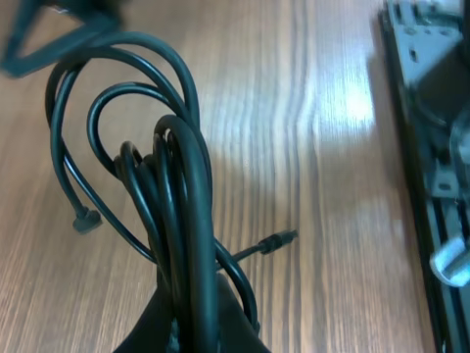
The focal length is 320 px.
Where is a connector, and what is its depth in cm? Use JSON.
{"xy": [281, 238], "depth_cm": 28.4}
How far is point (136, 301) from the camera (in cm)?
26.8
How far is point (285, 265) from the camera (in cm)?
27.6
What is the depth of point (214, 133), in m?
0.325
